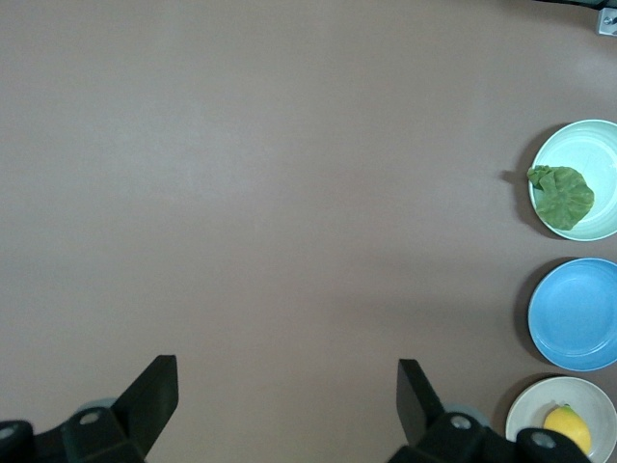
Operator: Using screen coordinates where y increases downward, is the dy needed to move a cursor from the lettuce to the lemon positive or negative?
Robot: positive
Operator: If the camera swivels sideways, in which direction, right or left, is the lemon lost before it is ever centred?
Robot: left
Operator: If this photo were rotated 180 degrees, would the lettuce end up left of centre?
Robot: yes
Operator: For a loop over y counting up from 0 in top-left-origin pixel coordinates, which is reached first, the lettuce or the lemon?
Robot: the lettuce
